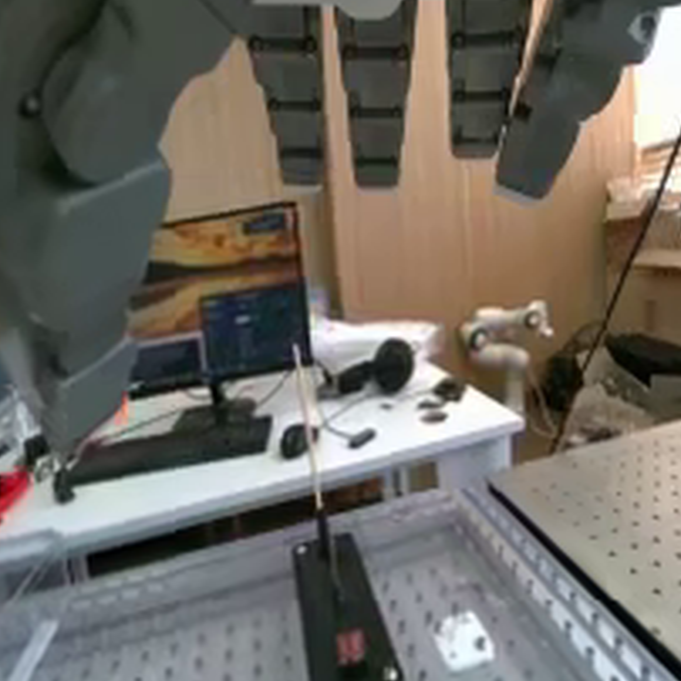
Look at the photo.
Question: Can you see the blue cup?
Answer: nope

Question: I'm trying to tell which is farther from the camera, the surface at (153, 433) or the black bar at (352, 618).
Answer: Farther: the surface at (153, 433)

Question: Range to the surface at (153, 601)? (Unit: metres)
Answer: Looks like 0.476 meters.

